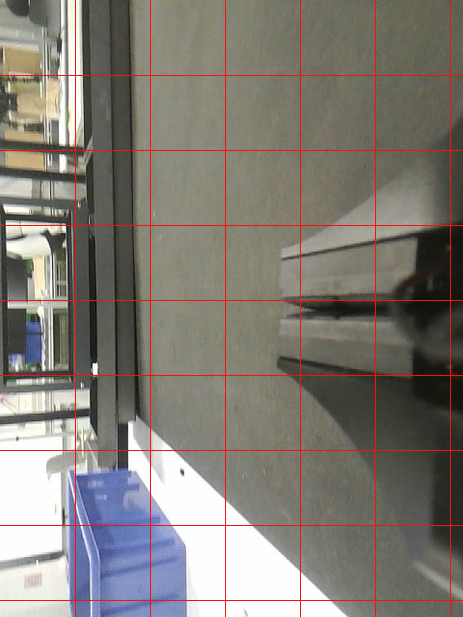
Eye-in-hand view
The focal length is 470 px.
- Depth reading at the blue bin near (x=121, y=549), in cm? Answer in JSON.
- {"result_cm": 82.0}
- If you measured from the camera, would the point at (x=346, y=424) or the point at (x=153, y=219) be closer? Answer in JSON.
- {"result": "point at (x=346, y=424)"}
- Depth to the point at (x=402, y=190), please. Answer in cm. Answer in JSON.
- {"result_cm": 7.7}
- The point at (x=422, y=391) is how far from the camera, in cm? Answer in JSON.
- {"result_cm": 6.7}
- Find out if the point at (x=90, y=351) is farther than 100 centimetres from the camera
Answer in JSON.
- {"result": true}
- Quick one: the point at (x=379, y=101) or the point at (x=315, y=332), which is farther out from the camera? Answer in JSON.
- {"result": "point at (x=379, y=101)"}
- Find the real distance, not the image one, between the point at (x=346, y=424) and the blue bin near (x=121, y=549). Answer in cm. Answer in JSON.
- {"result_cm": 83.7}
